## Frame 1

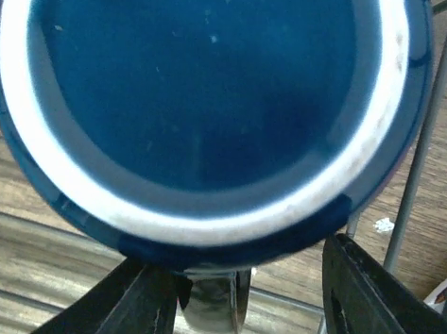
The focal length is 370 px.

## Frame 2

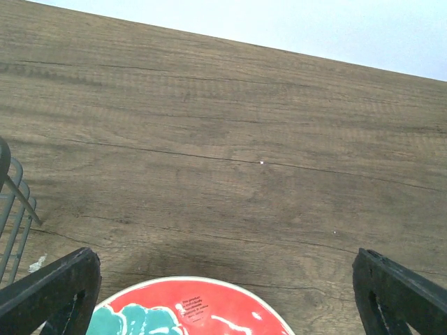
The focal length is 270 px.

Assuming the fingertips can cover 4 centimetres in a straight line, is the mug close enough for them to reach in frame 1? Nope
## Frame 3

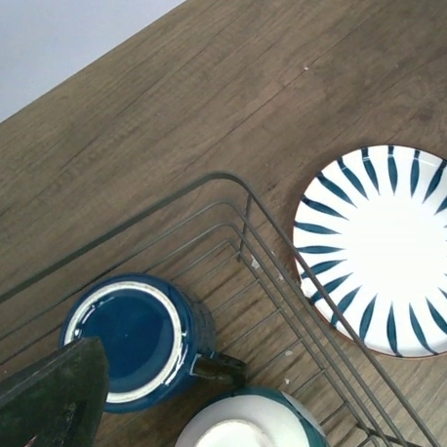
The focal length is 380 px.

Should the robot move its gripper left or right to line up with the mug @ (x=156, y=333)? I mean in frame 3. left
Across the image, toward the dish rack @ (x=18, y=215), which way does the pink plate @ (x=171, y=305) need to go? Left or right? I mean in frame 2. left
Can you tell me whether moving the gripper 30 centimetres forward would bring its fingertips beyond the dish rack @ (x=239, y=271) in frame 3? Yep
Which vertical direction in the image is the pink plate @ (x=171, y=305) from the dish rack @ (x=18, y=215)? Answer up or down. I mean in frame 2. down
